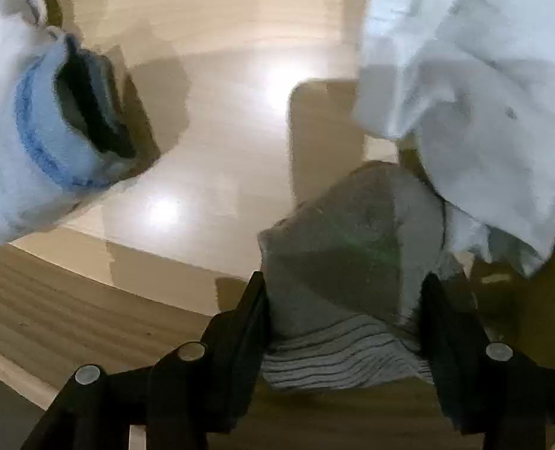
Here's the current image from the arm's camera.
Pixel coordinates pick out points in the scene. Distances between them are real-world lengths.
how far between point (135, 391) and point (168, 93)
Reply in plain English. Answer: The distance is about 117 mm.
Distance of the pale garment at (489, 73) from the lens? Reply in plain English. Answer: It's about 75 mm away.
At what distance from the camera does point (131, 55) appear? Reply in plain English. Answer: Its depth is about 144 mm.
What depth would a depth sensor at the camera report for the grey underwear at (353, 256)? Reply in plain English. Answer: Somewhere near 99 mm.
